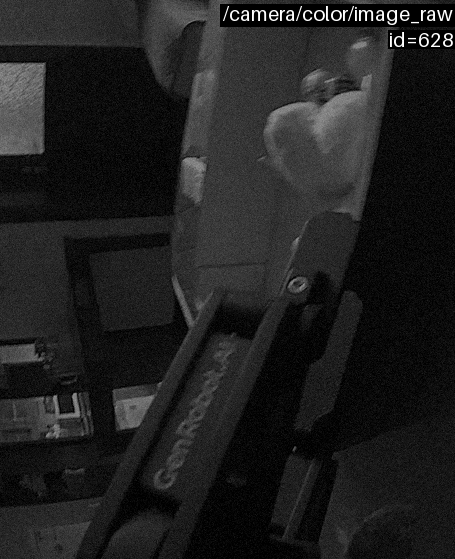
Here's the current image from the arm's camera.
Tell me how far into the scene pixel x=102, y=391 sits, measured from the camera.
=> Its depth is about 231 centimetres.
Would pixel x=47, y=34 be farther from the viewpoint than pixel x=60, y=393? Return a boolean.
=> false
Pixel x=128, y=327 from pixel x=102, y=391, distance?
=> Close to 79 centimetres.
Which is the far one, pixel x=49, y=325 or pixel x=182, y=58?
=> Pixel x=49, y=325 is the more distant one.
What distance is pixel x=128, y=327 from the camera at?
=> Looks like 307 centimetres.
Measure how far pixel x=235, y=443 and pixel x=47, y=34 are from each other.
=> approx 211 centimetres
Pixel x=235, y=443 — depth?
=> 10 centimetres from the camera.
